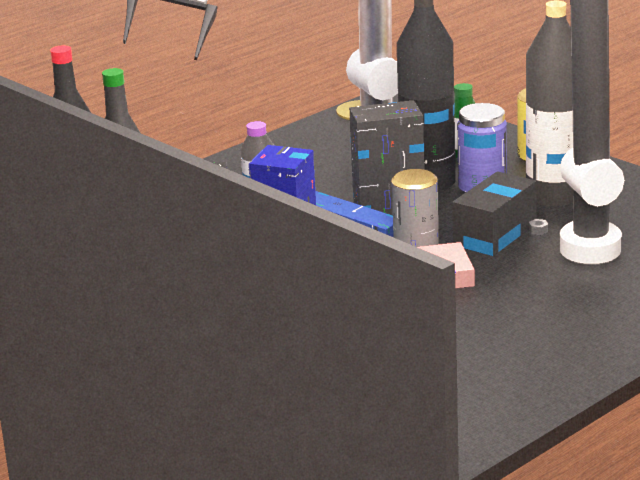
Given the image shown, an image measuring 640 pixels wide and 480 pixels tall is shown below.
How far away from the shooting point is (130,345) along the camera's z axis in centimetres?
245.6

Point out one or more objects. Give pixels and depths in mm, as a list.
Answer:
- bottle [549,106]: 2657 mm
- nut [538,227]: 2636 mm

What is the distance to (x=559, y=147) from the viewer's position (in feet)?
8.807

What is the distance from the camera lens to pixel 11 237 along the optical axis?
260.5 cm

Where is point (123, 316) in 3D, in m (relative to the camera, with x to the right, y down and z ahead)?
(-0.271, 0.105, 2.443)

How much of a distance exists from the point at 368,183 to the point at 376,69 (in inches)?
11.88

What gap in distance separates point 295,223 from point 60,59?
0.658m

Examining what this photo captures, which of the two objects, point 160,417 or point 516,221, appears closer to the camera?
point 160,417

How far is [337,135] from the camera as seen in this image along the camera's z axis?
3.020m

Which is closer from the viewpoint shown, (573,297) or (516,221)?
(573,297)

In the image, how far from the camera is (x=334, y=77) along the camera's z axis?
5449mm

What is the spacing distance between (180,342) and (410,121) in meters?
0.542

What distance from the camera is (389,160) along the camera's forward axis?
2.681m

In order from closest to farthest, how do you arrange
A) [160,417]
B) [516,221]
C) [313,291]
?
[313,291]
[160,417]
[516,221]

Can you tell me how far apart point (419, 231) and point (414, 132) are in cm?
18.6

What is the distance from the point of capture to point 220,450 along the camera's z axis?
7.788ft

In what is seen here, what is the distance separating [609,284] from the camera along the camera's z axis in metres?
2.491

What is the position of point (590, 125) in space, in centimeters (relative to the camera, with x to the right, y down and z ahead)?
(37.6, -15.9, 246.6)
